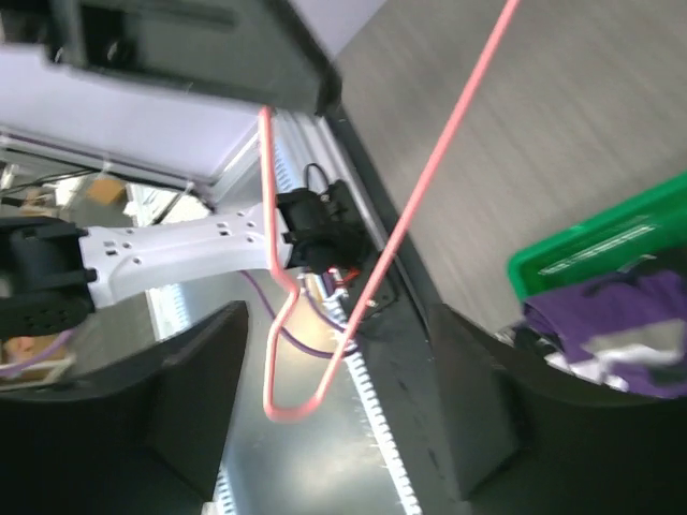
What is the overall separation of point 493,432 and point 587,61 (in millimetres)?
467

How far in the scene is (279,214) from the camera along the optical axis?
0.48 meters

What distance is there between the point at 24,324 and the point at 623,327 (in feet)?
1.50

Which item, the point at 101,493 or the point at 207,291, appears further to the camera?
the point at 207,291

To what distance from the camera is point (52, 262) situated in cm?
35.7

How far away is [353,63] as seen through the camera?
623 millimetres

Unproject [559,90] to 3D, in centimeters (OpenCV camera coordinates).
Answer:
(22.6, -17.5, 43.8)

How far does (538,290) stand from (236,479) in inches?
23.20

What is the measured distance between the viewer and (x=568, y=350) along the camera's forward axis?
0.29 meters

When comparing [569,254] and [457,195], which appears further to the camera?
[457,195]

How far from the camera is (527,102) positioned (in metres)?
0.46

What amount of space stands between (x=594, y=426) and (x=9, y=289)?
422 mm

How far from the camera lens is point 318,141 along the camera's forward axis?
0.65 m

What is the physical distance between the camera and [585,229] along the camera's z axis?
36.0cm

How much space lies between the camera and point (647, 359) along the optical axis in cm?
28.3

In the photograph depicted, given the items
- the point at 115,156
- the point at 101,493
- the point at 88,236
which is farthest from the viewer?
the point at 115,156

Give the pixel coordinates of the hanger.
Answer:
(432, 172)

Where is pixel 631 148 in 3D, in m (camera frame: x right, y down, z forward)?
(0.271, -0.103, 0.394)
